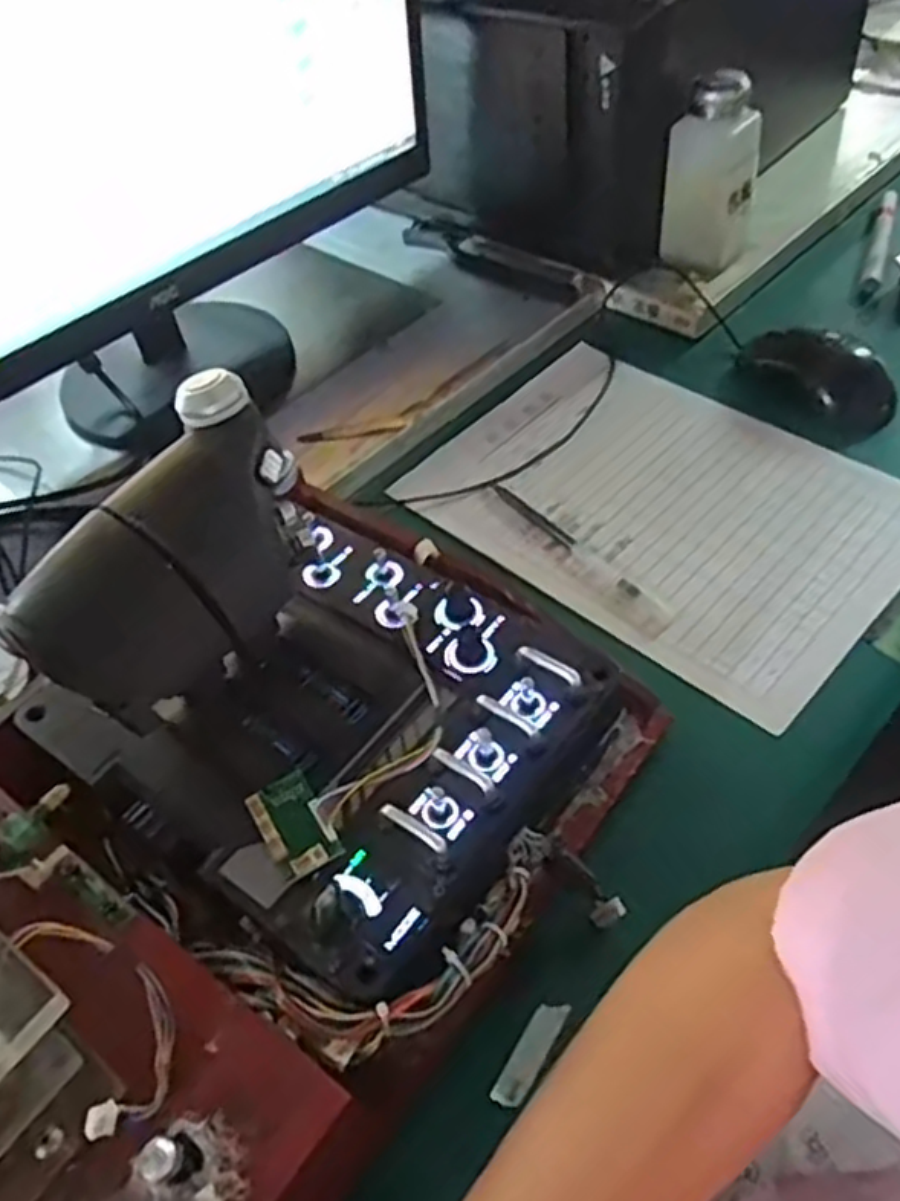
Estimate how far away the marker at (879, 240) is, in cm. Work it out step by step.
Edges: (889, 188), (865, 305)
Real size parallel to the image plane ≈ 9.4 cm
Apparent size = √((889 - 865)² + (305 - 188)²) = 119 px
Focal length ≈ 910 px
Distance = focal length · real size / apparent size = 910 · 9.4 / 119 = 71.9 cm
